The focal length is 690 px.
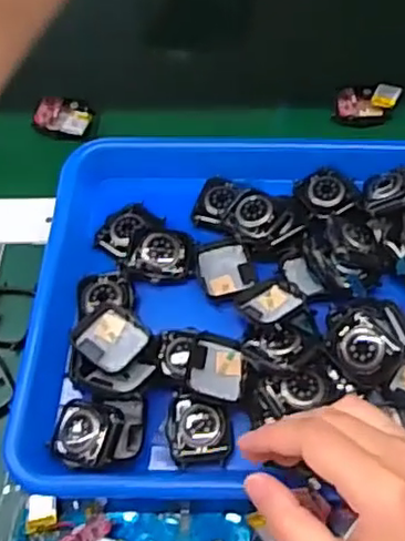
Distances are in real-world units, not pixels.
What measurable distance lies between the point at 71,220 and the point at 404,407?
0.25 meters

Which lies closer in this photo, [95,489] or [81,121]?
[95,489]

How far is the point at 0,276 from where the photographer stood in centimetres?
49.6

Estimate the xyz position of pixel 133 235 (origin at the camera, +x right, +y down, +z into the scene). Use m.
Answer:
(-0.046, -0.024, 0.467)

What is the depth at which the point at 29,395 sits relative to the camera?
1.356 feet

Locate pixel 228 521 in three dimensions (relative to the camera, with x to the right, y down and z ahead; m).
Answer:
(0.015, 0.142, 0.392)

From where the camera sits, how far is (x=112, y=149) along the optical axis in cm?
50.2

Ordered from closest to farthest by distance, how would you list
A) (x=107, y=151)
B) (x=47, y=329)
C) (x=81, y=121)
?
1. (x=47, y=329)
2. (x=107, y=151)
3. (x=81, y=121)

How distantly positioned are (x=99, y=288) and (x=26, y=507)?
13.6cm

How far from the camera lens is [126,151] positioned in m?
0.51

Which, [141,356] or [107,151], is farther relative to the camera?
[107,151]

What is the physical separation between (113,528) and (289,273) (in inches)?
7.30

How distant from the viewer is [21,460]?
399 mm

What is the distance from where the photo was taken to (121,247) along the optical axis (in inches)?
18.35

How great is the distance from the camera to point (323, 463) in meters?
0.29

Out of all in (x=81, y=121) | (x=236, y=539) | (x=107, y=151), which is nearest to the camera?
(x=236, y=539)

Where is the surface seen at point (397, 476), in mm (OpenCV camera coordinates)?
(80, 84, 276)

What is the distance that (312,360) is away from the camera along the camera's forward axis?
401 mm

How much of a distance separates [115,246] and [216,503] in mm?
179

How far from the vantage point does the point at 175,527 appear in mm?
401

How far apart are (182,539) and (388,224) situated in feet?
0.77

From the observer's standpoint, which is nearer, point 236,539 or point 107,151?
point 236,539

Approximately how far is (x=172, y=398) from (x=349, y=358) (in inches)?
4.35
